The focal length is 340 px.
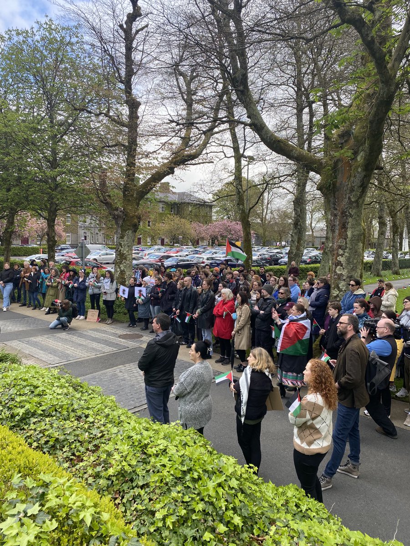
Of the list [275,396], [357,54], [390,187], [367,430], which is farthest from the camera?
[390,187]

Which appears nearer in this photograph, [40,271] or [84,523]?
[84,523]

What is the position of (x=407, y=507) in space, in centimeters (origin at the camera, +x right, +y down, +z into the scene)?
(229, 266, 390)

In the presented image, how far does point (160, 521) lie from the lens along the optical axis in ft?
7.29

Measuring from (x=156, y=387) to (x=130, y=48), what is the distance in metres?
15.5

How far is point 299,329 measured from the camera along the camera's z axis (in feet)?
20.3

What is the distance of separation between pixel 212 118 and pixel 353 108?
13.0ft

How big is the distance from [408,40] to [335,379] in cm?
697

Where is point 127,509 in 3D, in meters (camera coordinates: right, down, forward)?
(-0.55, 1.68, 2.44)

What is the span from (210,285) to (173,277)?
2723 millimetres

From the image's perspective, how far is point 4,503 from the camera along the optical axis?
2.00m

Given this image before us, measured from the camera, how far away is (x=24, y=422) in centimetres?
364

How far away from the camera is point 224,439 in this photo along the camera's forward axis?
5285mm

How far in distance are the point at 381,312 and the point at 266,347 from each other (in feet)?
8.90

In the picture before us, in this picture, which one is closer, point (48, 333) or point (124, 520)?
point (124, 520)

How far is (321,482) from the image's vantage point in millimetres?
4316

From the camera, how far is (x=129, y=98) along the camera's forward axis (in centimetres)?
1527

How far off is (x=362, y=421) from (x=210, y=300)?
4.61 meters

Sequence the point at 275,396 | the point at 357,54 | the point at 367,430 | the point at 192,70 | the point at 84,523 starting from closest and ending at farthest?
the point at 84,523 < the point at 275,396 < the point at 367,430 < the point at 357,54 < the point at 192,70

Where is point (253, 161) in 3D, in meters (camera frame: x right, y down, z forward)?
(2.53, -5.89, 18.14)

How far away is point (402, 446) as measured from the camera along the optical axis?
5.20 metres

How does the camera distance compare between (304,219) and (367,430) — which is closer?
(367,430)

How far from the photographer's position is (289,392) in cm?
711
